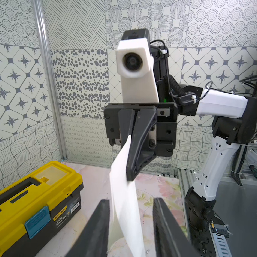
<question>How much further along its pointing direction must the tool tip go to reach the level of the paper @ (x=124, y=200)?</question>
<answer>0.6 in</answer>
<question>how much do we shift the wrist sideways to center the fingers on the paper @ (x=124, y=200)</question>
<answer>Left by 0.2 in</answer>
